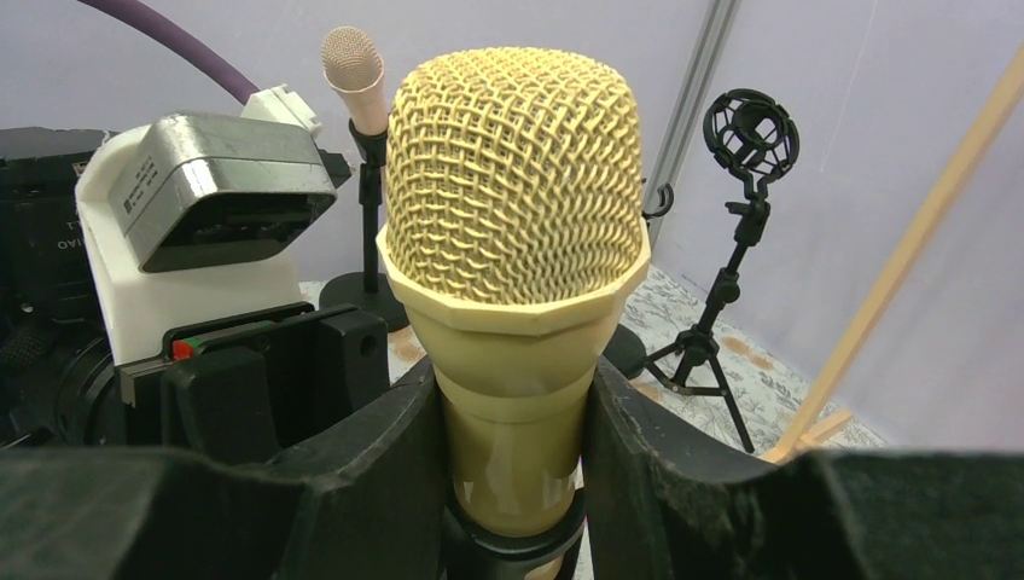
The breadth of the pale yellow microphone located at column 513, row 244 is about 0.040 m.
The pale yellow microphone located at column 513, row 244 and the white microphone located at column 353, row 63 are 0.398 m apart.
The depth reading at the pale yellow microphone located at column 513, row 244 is 0.077 m.
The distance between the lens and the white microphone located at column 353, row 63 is 0.410 m.
